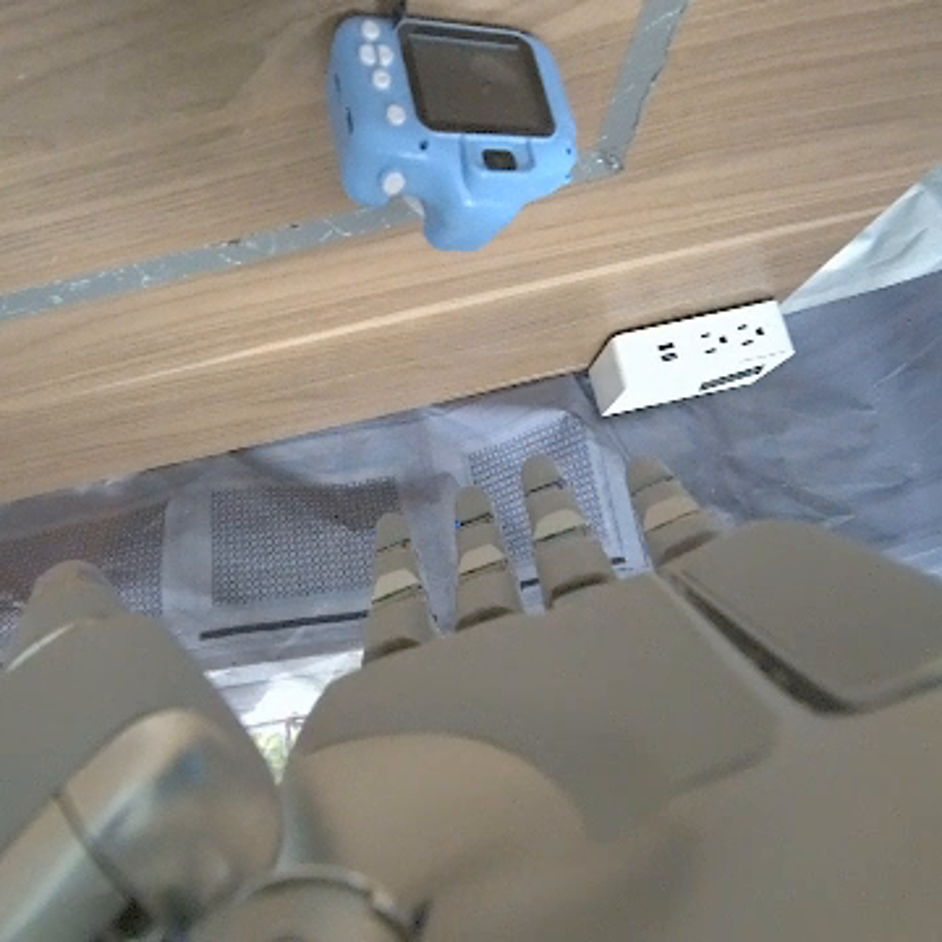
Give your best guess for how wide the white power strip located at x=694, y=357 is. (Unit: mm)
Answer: 64
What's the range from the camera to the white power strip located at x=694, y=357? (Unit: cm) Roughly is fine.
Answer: 47
